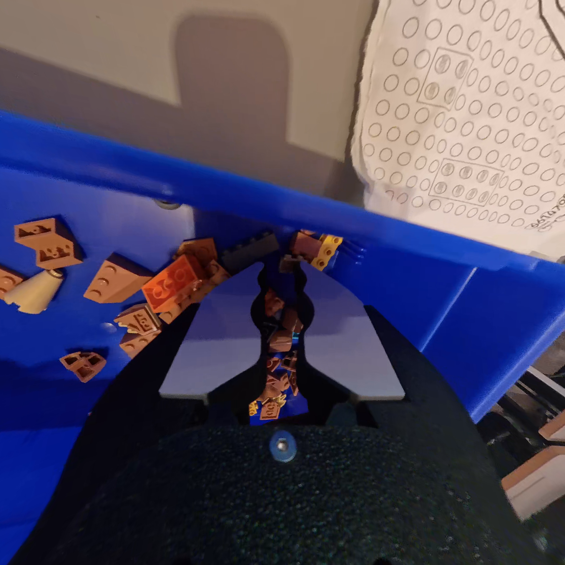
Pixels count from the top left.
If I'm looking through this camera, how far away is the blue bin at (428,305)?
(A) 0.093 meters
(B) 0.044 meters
A
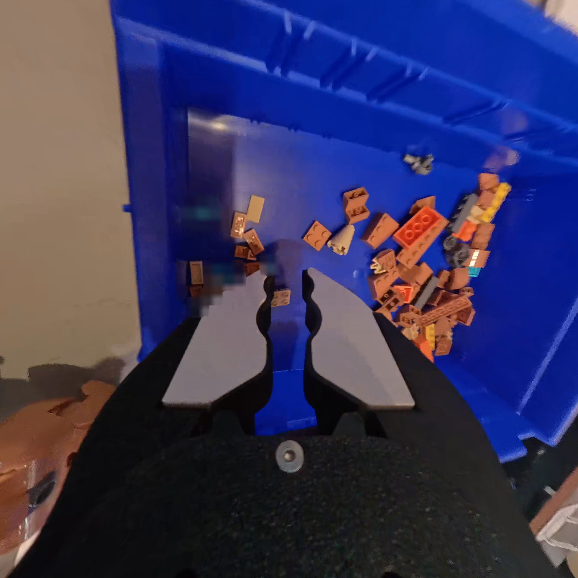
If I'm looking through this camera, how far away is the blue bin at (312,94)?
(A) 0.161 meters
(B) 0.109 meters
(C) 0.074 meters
B
